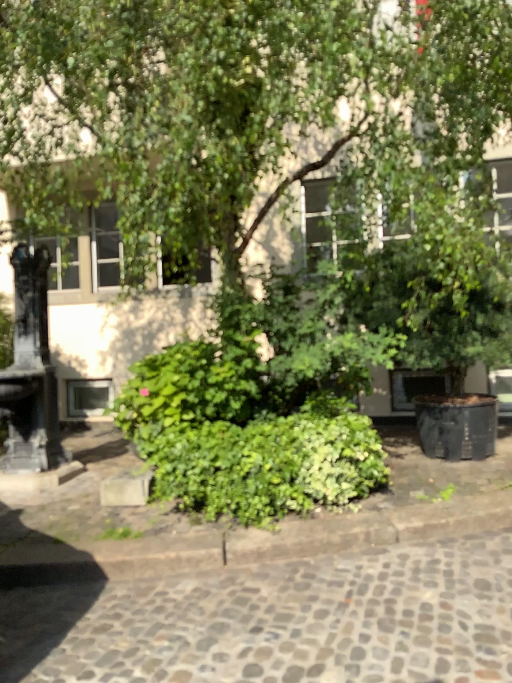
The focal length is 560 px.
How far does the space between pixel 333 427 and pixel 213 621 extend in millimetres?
1599

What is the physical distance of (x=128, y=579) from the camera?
3.22m

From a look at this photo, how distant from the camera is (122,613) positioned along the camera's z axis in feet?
9.25

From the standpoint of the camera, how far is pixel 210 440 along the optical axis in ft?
12.7

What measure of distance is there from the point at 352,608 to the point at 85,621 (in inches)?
51.9

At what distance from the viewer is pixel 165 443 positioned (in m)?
3.94

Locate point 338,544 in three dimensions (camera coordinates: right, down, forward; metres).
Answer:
(0.51, 1.28, 3.50)

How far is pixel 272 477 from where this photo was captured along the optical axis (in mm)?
3684

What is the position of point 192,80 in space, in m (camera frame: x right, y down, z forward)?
(-0.36, -1.43, 3.09)

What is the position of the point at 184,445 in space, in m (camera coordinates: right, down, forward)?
(-0.51, 0.73, 3.87)

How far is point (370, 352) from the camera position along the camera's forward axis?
175 inches

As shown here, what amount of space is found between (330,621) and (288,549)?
86 cm

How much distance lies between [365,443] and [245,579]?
4.55 ft

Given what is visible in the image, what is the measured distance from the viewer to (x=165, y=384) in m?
4.21

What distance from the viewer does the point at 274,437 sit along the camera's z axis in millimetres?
3871

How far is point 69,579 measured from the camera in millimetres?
3318
